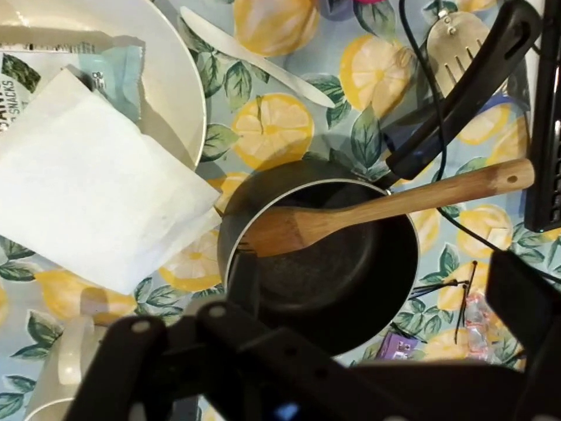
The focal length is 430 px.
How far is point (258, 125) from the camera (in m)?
0.399
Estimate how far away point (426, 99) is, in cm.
43.3
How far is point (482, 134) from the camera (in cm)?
46.5
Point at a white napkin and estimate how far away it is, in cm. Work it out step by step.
Position in the image: (75, 187)
Endpoints: (4, 132), (164, 263)
Span in pixels = √((164 − 4)² + (263 − 132)²) = 207 px
True span ≈ 17.3 cm
Depth = focal length × true span ÷ span in pixels = 430 × 17.3 ÷ 207 = 35.9 cm
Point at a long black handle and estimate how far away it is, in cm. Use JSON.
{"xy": [516, 28], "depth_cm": 31.1}
